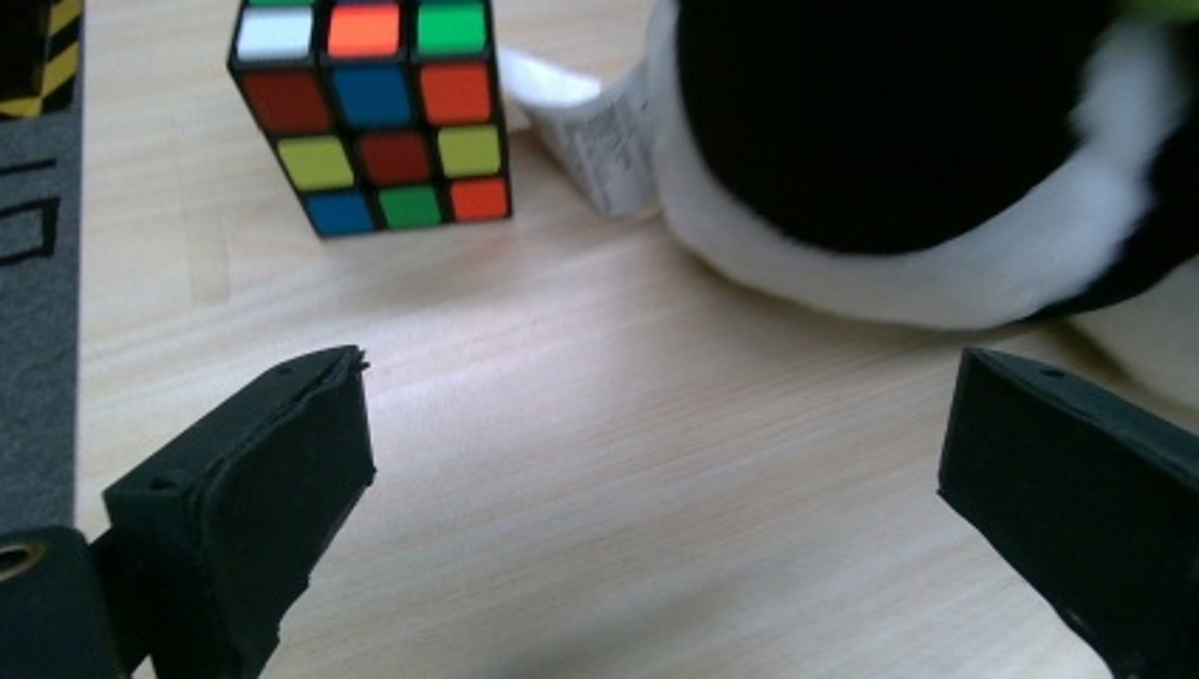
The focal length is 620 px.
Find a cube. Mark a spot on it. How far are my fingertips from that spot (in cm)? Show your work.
Where the fingertips would meet: at (651, 380), depth ≈ 11.4 cm
Cube: at (369, 117), depth ≈ 14.2 cm
Forward = object depth - fingertip depth = 14.2 - 11.4 = 2.8 cm
Right of the fingertips ≈ -6.3 cm
Down from the fingertips ≈ -5.9 cm
Straight-line distance = √(forward² + right² + down²) = √(2.8² + (-6.3)² + (-5.9)²) = 9.1 cm
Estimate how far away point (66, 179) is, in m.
1.010
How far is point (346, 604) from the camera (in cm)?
13.0
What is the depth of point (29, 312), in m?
0.883
